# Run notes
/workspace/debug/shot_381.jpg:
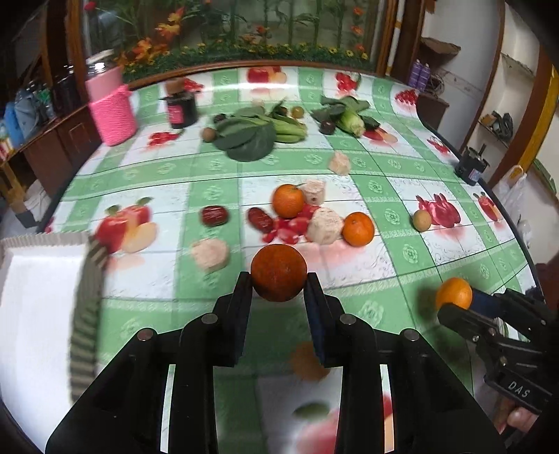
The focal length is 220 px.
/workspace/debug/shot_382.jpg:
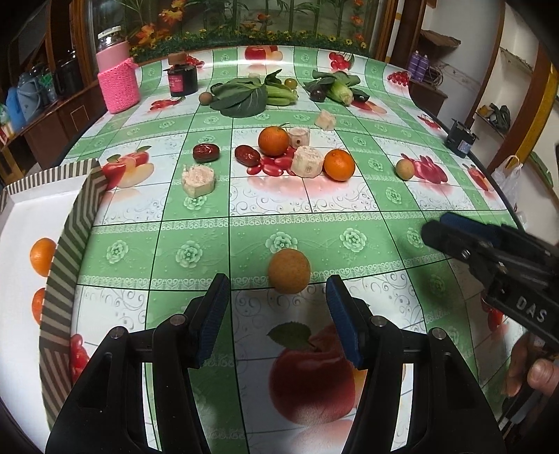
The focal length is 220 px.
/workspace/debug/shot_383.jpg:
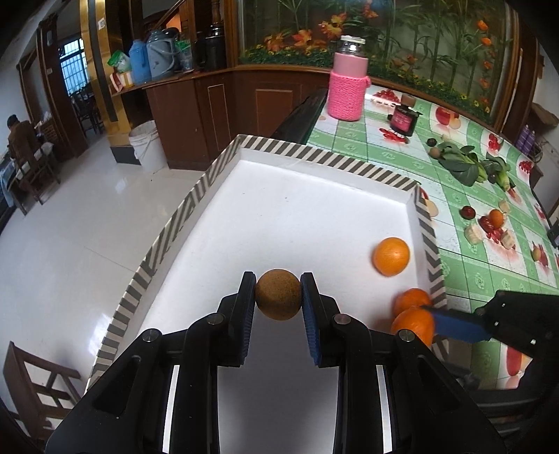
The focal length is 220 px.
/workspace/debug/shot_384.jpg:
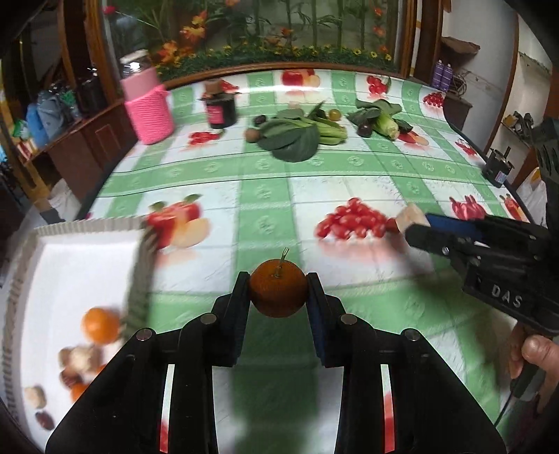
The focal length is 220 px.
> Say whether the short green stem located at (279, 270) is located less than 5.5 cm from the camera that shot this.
no
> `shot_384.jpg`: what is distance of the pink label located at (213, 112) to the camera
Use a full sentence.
Looking through the camera, the pink label located at (213, 112) is about 33 cm away.
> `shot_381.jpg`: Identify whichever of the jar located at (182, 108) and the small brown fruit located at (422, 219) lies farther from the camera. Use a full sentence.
Given the jar located at (182, 108) and the small brown fruit located at (422, 219), the farther one from the lens is the jar.
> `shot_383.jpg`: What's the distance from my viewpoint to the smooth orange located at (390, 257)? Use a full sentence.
Relative to the camera, the smooth orange located at (390, 257) sits at a depth of 16 cm.
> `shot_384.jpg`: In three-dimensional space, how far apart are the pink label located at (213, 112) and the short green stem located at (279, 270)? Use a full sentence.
The direct distance between the pink label located at (213, 112) and the short green stem located at (279, 270) works out to 33 cm.
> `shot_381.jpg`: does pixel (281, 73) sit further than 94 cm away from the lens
no
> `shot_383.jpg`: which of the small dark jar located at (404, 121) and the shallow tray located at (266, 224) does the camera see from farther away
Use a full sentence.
Checking the small dark jar located at (404, 121) against the shallow tray located at (266, 224), the farther from the camera turns out to be the small dark jar.
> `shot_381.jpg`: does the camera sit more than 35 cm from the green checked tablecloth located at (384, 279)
no
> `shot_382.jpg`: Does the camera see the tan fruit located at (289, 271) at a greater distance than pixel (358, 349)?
yes
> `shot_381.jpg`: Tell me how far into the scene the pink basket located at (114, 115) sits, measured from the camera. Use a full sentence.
The z-distance from the camera to the pink basket located at (114, 115) is 26 cm.
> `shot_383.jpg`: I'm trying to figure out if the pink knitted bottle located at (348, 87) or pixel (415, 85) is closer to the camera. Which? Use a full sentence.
Between the pink knitted bottle located at (348, 87) and pixel (415, 85), the one closer to the camera is the pink knitted bottle located at (348, 87).
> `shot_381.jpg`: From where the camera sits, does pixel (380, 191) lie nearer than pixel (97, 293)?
no
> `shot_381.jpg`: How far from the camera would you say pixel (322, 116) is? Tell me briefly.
The depth of pixel (322, 116) is 33 cm.
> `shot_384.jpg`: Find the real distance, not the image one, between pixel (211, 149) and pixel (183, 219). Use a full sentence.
A straight line from pixel (211, 149) to pixel (183, 219) would be 14 cm long.
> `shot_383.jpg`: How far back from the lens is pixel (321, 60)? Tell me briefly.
The z-distance from the camera to pixel (321, 60) is 92 cm.
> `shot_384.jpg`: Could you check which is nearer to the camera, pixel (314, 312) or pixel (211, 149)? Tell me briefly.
Depth-wise, of pixel (314, 312) and pixel (211, 149), the nearer is pixel (314, 312).
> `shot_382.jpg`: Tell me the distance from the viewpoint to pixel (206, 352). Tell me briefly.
The camera sees pixel (206, 352) at a depth of 7 cm.
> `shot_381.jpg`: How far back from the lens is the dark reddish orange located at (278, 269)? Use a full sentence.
From the lens, the dark reddish orange located at (278, 269) is about 11 cm away.
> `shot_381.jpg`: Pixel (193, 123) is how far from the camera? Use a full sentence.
As far as I can tell, pixel (193, 123) is 33 cm from the camera.
